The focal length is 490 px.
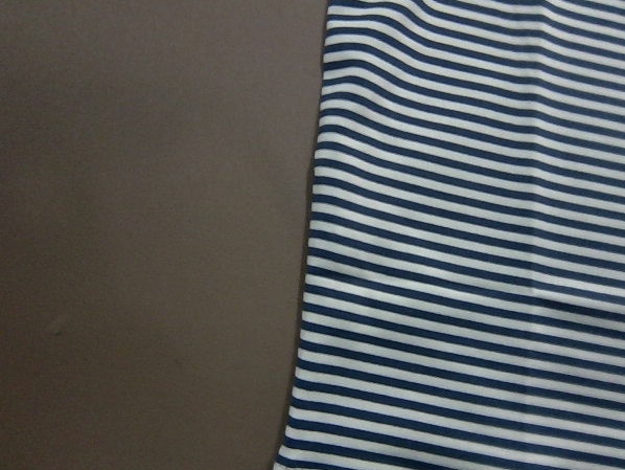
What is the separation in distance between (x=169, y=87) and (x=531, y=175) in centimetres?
14.5

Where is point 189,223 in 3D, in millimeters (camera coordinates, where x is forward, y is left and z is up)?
(182, 46, 4)

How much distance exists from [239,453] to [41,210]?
11.4 centimetres

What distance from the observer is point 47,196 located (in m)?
0.18

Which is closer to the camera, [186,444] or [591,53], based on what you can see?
[186,444]

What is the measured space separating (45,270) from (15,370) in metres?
0.04

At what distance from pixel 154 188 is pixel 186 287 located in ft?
0.13

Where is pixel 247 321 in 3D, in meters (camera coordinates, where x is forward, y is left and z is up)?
(0.178, 0.024, -0.032)

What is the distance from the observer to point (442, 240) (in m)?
0.18

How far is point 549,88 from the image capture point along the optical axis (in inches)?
7.73

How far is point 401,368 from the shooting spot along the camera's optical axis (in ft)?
0.58

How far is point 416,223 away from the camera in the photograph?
18.5cm

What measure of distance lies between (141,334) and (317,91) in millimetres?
113

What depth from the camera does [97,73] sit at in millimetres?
188

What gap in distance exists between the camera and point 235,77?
0.620ft

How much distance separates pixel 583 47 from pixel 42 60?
21.8cm

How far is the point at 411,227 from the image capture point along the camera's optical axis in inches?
7.27

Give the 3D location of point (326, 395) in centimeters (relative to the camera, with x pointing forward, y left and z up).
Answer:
(17.4, -0.5, -5.7)

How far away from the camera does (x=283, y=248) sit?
0.18 m

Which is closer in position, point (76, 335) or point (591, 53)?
point (76, 335)
